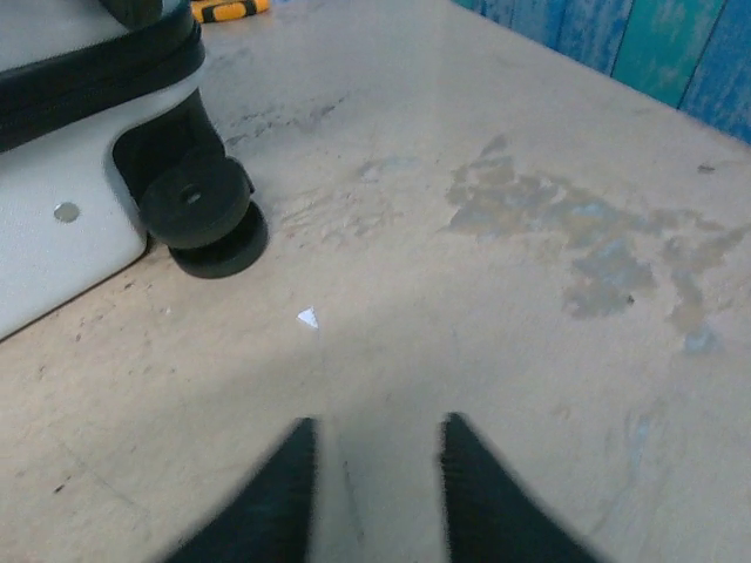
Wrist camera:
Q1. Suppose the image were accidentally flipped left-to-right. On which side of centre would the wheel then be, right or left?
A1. Right

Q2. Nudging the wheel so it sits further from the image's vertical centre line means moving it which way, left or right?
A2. Left

